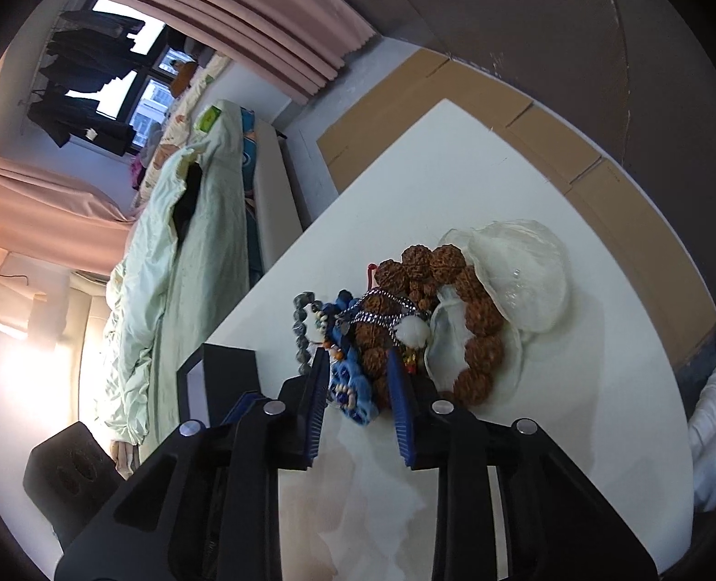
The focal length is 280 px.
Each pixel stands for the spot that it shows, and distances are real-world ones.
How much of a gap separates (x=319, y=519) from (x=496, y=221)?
253 millimetres

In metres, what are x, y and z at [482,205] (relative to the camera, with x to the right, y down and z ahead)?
(0.073, -0.050, 0.149)

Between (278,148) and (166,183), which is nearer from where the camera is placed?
(166,183)

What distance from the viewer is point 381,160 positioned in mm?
213

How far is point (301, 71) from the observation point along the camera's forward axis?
1.11m

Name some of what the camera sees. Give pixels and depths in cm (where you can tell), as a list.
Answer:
- brown seed-bead bracelet (479,311)
- white pouch (529,270): 11.9 cm

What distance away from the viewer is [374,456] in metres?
0.16

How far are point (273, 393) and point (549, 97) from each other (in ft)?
2.76

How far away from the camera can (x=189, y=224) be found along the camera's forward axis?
681mm

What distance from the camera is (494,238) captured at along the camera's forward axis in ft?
0.44

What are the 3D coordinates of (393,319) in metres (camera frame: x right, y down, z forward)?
(0.020, 0.016, 0.156)

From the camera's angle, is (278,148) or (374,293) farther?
(278,148)

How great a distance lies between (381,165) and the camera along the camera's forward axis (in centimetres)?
21.3

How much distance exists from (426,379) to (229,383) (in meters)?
0.21

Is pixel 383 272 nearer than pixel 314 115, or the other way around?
pixel 383 272

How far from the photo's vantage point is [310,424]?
0.08 meters

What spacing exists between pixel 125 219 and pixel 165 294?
1391 millimetres

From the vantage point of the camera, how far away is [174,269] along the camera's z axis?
642 millimetres
